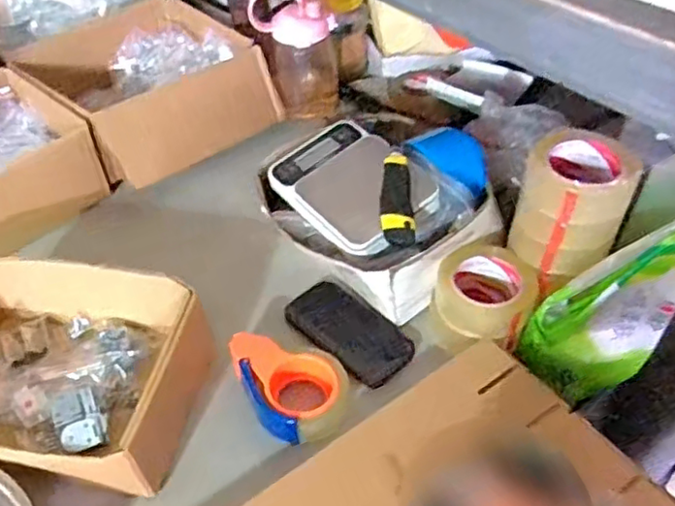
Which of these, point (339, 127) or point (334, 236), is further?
point (339, 127)

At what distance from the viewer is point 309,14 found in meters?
1.052

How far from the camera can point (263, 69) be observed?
1097 millimetres

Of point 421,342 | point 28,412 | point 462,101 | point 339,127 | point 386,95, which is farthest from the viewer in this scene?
point 386,95

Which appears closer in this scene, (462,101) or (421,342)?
(421,342)

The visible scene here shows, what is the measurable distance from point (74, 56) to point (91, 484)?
84.2 cm

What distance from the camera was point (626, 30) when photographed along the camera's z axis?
63.2 cm

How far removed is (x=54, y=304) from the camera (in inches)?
31.97

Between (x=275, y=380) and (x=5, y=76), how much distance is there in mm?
721

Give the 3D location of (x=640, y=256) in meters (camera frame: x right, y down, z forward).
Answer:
(0.309, 0.005, 0.661)

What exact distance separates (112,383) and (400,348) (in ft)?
1.114

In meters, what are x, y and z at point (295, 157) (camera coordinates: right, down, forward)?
(-0.059, -0.130, 0.889)

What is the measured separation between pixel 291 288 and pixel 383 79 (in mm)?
582

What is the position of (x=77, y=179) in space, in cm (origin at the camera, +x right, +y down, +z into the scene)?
(-38.6, -10.7, 94.6)

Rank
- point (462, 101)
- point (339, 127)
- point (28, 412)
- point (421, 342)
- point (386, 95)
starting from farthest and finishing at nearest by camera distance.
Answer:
point (386, 95) > point (462, 101) > point (339, 127) > point (421, 342) > point (28, 412)

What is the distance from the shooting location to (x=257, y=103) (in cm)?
112.9

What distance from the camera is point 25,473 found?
589 mm

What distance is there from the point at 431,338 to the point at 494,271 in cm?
11.1

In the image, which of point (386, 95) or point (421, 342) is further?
point (386, 95)

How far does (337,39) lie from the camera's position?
122.2 centimetres

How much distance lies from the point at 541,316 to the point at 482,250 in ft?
0.440

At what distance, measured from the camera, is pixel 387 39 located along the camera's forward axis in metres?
1.213

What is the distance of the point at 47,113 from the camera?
3.408ft
